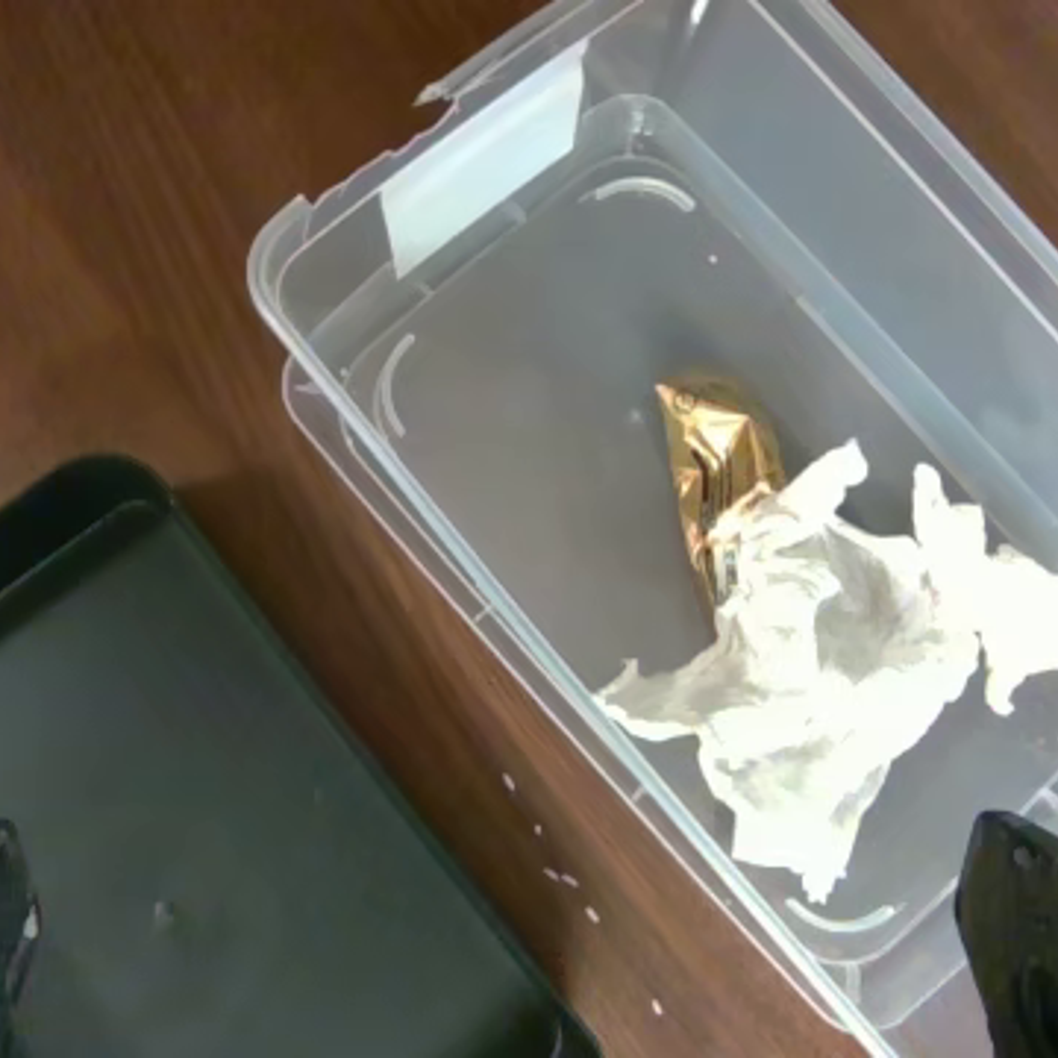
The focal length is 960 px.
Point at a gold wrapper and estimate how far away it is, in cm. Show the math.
Position in the image: (721, 442)
Opposite edges: (679, 496), (783, 475)
Size in the image = √((783 − 679)² + (496 − 475)²) = 106 px
Actual size ≈ 3.8 cm
Distance from the camera = focal length × actual size / size in the image = 960 × 3.8 / 106 = 34.4 cm
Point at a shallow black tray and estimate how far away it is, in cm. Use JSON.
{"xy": [63, 689], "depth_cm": 33.6}
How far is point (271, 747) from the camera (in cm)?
33.7
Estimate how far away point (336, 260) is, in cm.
29.2
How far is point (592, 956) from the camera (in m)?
0.34
